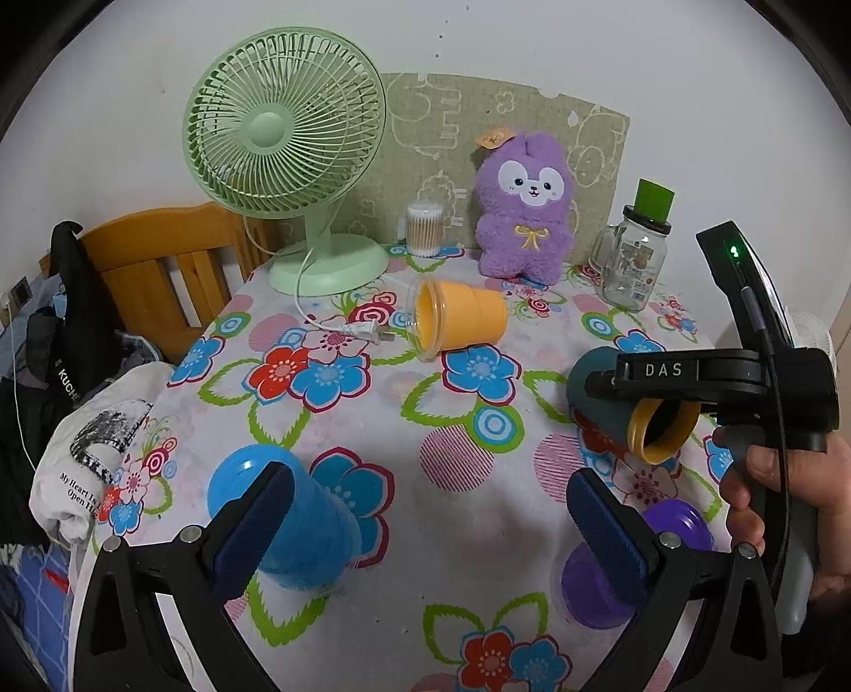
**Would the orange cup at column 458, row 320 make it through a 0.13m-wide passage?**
Yep.

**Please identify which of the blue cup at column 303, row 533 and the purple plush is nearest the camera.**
It's the blue cup.

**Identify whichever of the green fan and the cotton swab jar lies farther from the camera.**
I think the cotton swab jar.

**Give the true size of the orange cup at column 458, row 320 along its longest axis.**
Best guess, 0.098m.

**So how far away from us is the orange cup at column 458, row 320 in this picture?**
0.274m from the camera.

